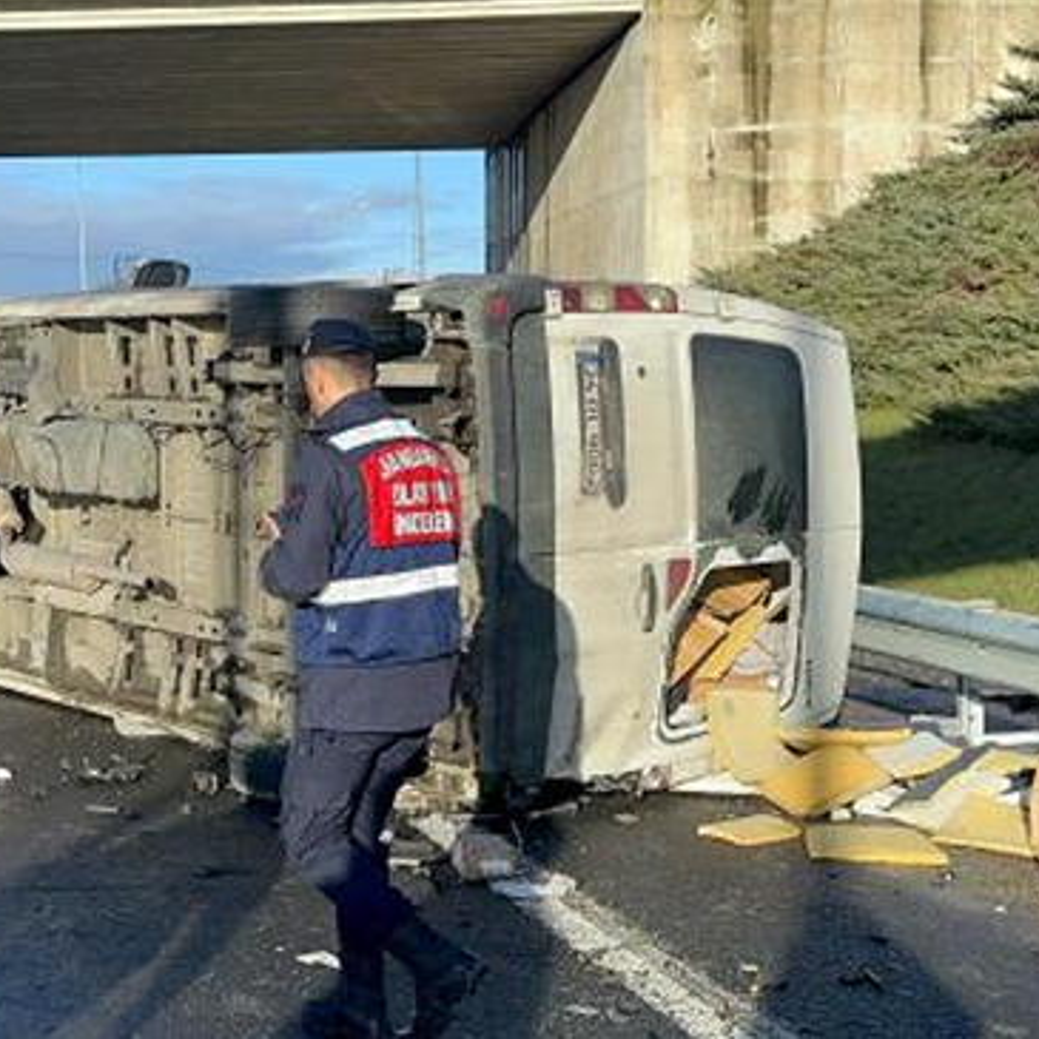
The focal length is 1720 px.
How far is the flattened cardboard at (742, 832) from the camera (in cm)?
575.0
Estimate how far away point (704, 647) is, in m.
6.191
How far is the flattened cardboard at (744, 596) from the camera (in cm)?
621.9
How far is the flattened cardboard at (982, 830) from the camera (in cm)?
563.1
